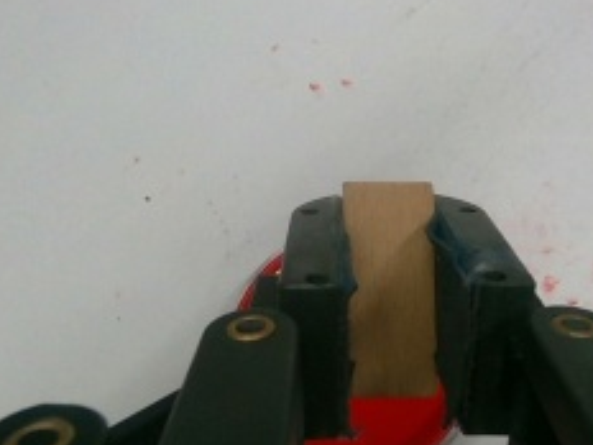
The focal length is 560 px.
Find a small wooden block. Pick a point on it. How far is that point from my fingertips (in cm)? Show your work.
Where the fingertips would meet: at (380, 257), depth ~ 10.8 cm
Small wooden block: at (387, 208), depth ~ 10.5 cm
Forward = object depth - fingertip depth = 10.5 - 10.8 = -0.3 cm
Right of the fingertips ~ 0.1 cm
Down from the fingertips ~ -0.9 cm
Total distance = sqrt(forward**2 + right**2 + down**2) = sqrt((-0.3)**2 + 0.1**2 + (-0.9)**2) = 1.0 cm
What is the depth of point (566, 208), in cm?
18.9
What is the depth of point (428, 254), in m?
0.103
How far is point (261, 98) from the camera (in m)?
0.209
